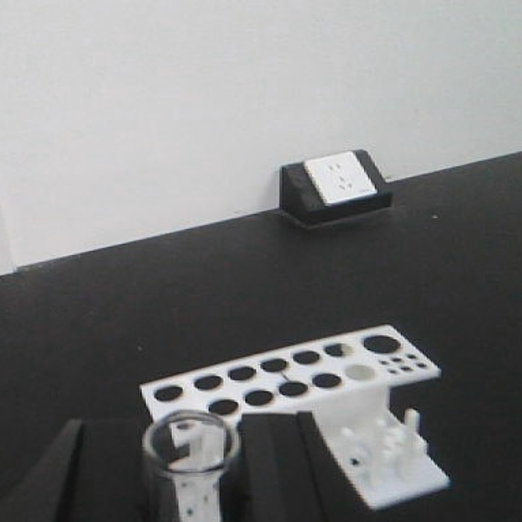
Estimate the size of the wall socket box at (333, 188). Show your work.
Real size: about 15.4 cm
Edge pixels: (281, 200), (382, 177)
Apparent size = sqrt((382 - 281)^2 + (200 - 177)^2) = 104 px
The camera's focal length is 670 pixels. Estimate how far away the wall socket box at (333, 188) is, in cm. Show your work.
Distance from the camera = focal length * real size / apparent size = 670 * 15.4 / 104 = 99.2 cm
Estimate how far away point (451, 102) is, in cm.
109.2
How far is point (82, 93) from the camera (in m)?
0.86
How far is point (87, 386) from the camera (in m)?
0.68
